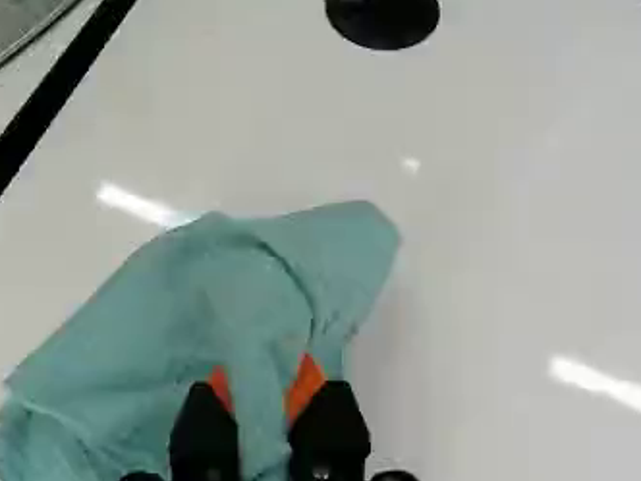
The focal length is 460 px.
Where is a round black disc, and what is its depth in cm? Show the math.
Position in the image: (381, 10)
Opposite edges: (327, 9), (439, 9)
Apparent size = 439 - 327 = 112 px
Real size ≈ 8.8 cm
Distance = focal length × real size / apparent size = 460 × 8.8 / 112 = 36.1 cm
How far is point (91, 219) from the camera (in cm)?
29.5
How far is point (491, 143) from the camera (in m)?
0.315
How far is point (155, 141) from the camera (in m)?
0.318
